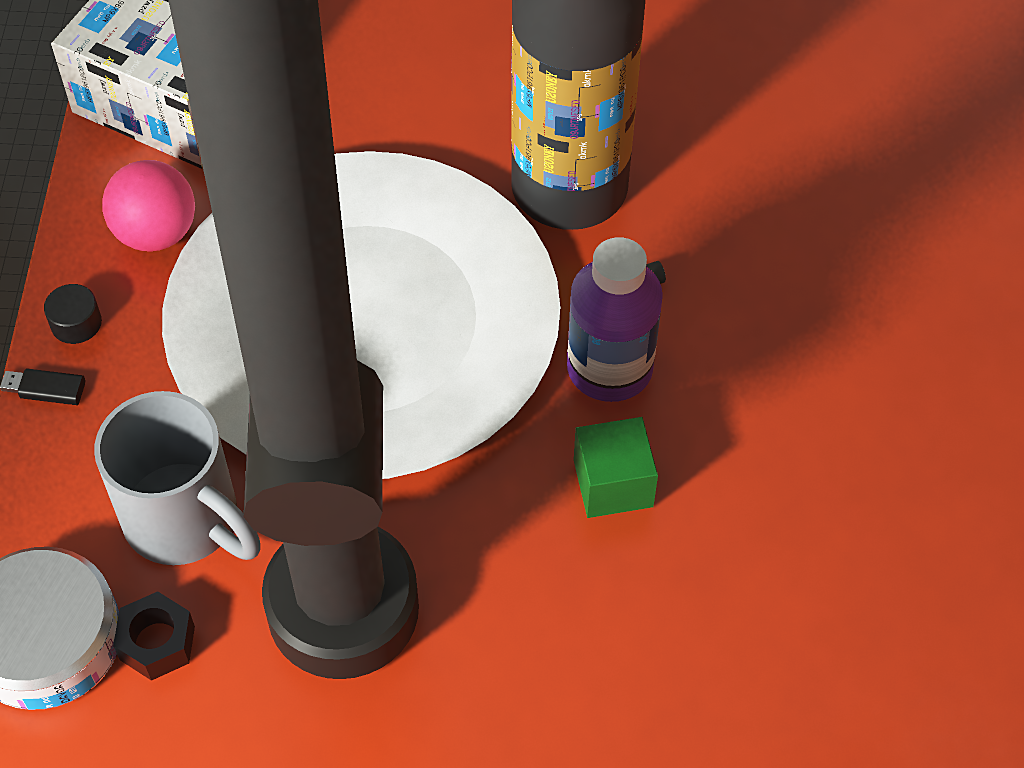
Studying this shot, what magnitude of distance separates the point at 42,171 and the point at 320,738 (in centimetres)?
115.3

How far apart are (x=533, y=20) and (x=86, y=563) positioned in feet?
1.274

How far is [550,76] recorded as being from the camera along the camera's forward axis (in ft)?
3.415

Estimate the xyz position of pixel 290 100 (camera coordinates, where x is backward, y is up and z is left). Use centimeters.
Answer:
(-62.0, 9.7, 7.6)

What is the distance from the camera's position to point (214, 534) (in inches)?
40.06

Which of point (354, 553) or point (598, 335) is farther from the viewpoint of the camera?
point (598, 335)

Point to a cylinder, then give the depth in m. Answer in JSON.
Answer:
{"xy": [72, 313], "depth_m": 1.099}

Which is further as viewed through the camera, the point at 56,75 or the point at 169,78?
the point at 56,75

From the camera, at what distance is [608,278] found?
100.5 centimetres

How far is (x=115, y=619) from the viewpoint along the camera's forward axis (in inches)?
38.97

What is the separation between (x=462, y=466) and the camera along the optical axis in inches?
42.03

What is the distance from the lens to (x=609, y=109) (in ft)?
3.504

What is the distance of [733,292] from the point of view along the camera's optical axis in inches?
44.64

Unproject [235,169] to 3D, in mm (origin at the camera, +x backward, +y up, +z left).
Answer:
(-647, 76, 98)

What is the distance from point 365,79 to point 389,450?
297mm

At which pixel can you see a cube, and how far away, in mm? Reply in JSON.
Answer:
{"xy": [615, 467], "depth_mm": 1023}

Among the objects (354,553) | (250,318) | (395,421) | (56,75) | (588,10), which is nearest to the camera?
(250,318)

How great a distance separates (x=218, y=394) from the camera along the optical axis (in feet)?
3.538

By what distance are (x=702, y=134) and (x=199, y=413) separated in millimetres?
402
